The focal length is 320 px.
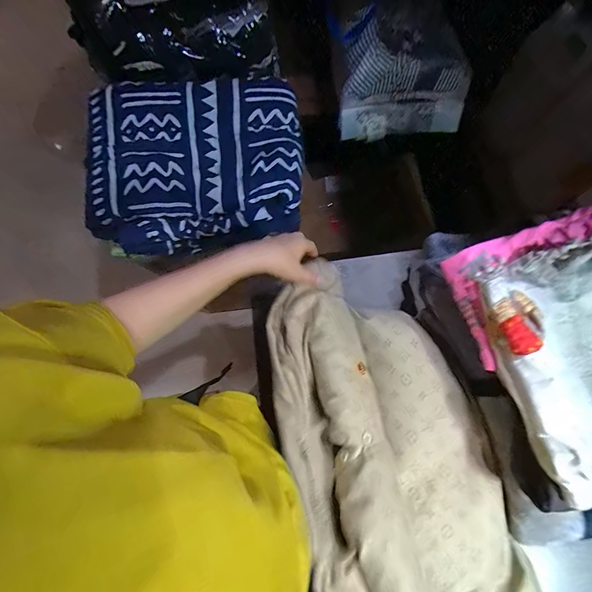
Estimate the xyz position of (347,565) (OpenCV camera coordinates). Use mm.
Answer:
(64, 330, 397)

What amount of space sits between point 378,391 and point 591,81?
2.875ft

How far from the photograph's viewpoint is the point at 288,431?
460 millimetres

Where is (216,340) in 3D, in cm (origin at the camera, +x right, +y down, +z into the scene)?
(-33.7, 18.8, 138.1)

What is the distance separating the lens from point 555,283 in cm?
42.5

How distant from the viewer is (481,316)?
1.451ft

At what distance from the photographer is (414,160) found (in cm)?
107.8

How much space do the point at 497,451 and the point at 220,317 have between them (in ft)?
3.648

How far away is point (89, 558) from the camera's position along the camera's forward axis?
169 mm

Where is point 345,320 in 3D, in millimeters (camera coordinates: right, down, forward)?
(80, 40, 521)

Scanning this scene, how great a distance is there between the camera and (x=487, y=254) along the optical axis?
0.470 metres

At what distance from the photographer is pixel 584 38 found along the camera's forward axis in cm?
72.9

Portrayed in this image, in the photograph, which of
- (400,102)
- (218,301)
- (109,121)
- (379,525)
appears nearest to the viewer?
(379,525)

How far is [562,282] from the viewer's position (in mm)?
421

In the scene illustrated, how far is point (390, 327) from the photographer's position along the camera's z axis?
0.534 meters

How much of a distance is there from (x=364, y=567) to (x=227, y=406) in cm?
25.5

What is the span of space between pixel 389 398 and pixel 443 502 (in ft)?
0.511

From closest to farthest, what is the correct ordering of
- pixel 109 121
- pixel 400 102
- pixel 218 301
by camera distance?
pixel 109 121, pixel 400 102, pixel 218 301

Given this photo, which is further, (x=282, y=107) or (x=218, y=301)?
(x=218, y=301)

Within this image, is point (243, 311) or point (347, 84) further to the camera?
point (243, 311)

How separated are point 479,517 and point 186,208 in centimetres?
77.6

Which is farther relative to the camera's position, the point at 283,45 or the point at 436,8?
the point at 283,45

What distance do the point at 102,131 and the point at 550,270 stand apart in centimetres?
92.4
